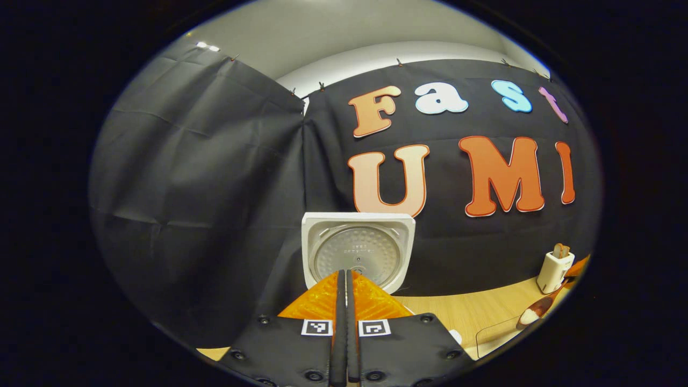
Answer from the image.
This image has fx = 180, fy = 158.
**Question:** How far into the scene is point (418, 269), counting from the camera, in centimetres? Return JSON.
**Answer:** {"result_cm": 59.4}

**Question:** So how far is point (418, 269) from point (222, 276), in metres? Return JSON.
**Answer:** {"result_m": 0.779}

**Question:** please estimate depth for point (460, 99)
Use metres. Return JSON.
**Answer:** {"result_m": 0.514}

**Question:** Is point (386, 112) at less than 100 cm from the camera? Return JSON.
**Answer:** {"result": true}

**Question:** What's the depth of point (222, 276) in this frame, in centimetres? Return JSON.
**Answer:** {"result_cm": 46.8}

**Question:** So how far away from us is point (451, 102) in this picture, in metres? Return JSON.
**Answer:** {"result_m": 0.542}

